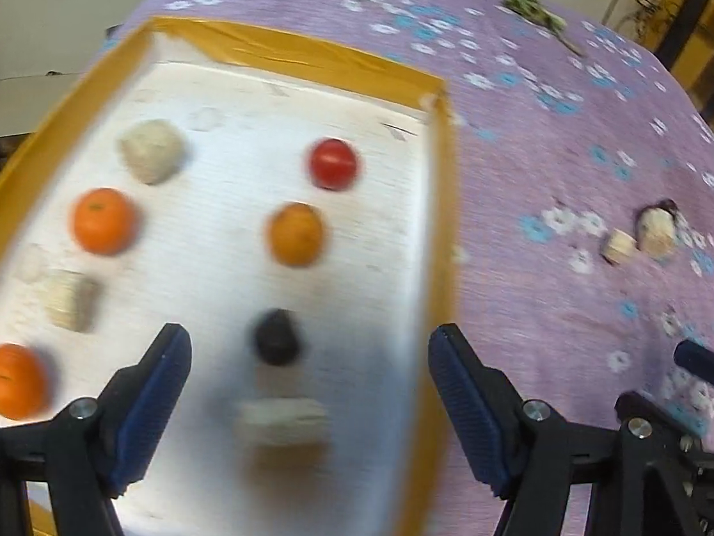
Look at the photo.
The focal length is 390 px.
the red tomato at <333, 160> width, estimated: 2.8 centimetres
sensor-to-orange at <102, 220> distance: 17.4 centimetres
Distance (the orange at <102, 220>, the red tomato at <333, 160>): 12.7 centimetres
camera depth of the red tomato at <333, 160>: 21.8 centimetres
